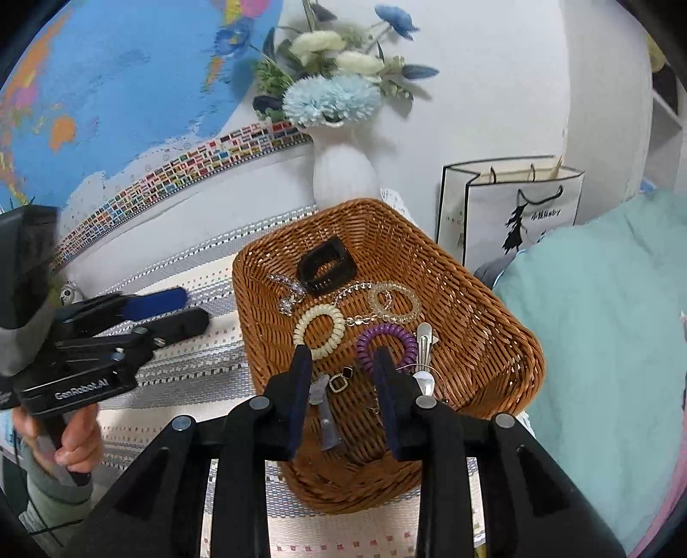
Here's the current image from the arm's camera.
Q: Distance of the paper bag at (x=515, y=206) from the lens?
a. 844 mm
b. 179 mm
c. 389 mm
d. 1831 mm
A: c.
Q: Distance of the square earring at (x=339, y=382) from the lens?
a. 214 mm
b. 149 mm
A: a.
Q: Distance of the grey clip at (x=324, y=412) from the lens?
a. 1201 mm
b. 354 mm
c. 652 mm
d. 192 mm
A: d.
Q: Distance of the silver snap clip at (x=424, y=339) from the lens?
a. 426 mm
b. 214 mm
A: b.
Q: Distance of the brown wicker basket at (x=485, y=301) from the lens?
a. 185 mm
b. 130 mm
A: a.
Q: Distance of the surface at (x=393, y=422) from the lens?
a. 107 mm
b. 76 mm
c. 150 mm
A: b.
